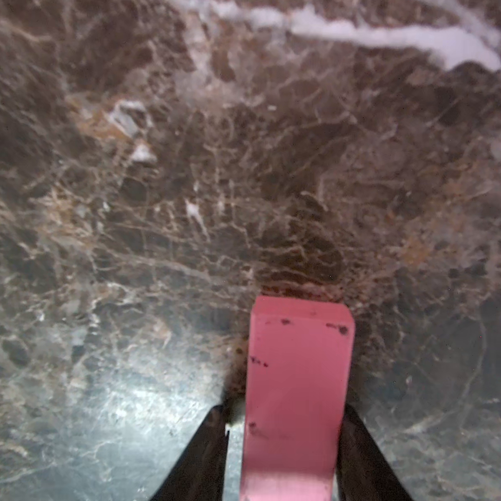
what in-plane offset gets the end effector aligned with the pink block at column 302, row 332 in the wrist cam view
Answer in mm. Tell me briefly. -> You'd go 6 mm to the right and 36 mm up.
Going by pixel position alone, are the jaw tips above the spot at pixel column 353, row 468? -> Yes.
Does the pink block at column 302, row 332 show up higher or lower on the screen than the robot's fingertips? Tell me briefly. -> The pink block at column 302, row 332 is higher in the image.
